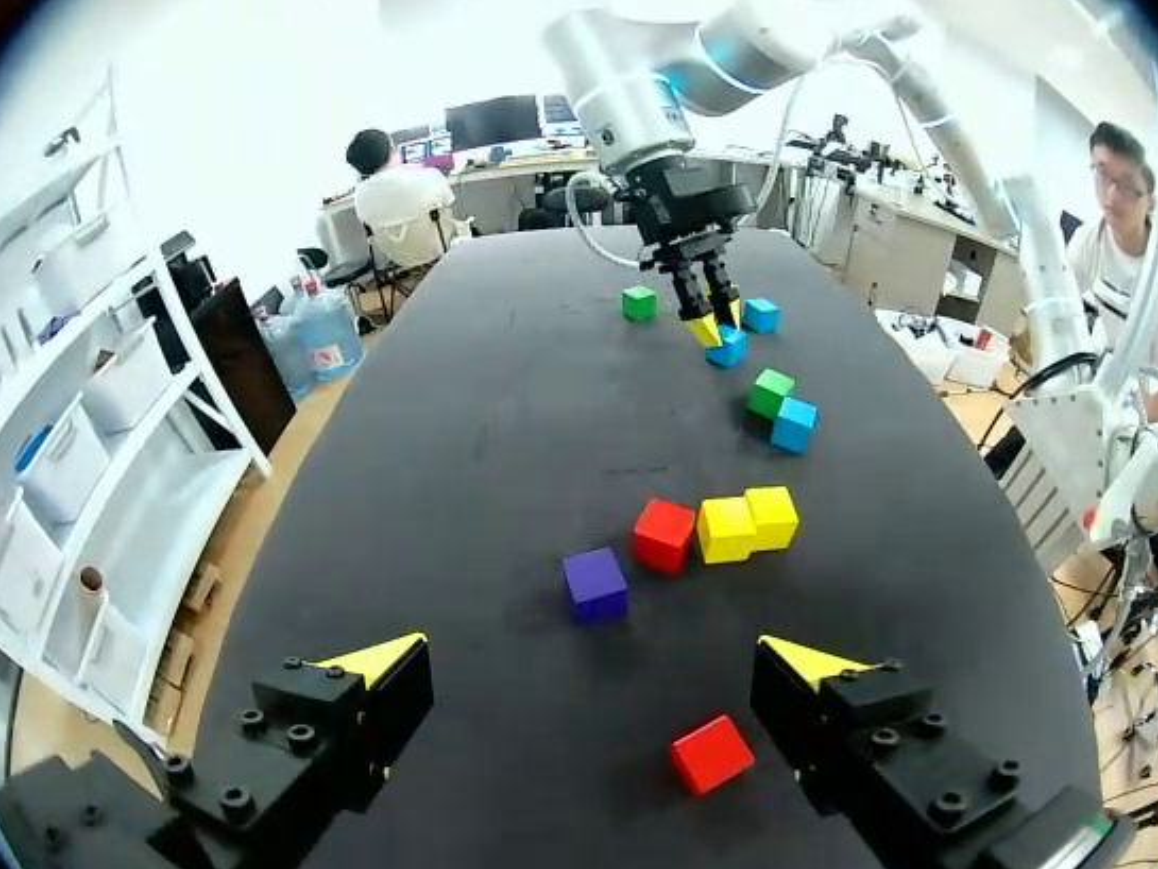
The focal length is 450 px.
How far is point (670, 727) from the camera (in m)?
0.212
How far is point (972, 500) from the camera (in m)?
0.294
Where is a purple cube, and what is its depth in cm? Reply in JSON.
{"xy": [595, 581], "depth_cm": 24.6}
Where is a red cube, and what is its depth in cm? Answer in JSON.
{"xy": [661, 538], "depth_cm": 26.3}
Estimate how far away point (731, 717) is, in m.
0.212
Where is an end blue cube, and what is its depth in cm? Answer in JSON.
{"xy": [731, 351], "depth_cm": 41.8}
